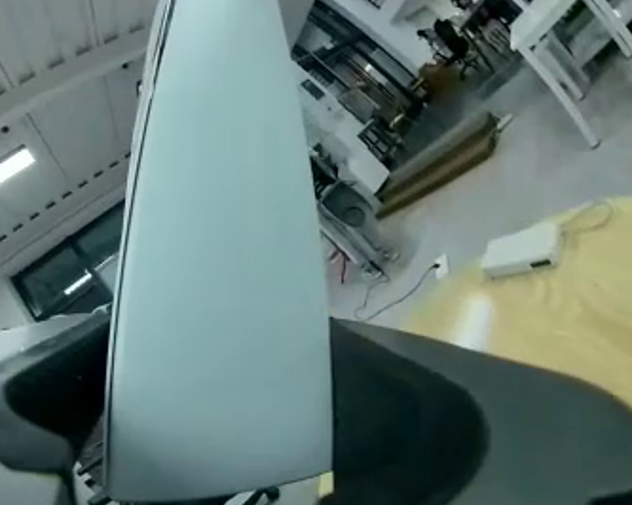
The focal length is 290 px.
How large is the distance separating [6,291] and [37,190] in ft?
4.541

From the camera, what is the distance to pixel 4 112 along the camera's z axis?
1.023 m

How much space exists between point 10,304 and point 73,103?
2.606 meters

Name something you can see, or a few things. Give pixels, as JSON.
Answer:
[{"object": "folder", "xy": [219, 247]}]

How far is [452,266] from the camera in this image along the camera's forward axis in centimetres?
225.6

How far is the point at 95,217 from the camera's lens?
3.165 meters

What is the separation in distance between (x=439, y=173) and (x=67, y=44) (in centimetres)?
393.9

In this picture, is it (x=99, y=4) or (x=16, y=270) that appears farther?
(x=16, y=270)

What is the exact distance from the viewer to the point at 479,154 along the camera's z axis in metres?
2.885

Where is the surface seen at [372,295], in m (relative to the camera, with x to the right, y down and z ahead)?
(0.519, 0.390, 2.784)

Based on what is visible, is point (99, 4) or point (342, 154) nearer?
point (99, 4)

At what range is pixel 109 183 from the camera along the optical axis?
119.52 inches

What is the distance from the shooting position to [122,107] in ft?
7.418

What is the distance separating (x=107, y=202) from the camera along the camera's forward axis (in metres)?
3.126

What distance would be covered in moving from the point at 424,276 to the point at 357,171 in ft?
8.285

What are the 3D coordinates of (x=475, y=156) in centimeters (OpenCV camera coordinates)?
(171.4, -89.3, 291.7)

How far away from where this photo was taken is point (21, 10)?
678mm

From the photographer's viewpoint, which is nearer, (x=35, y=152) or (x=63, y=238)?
(x=35, y=152)
